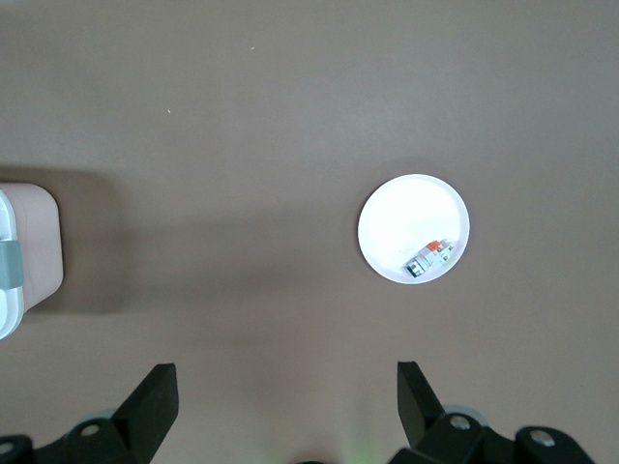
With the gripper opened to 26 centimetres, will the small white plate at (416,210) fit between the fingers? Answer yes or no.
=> yes
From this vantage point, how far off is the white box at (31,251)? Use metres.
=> approximately 0.541 metres
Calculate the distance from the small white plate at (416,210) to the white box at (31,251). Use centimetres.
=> approximately 59.3 centimetres
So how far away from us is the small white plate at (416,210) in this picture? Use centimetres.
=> approximately 62.3 centimetres
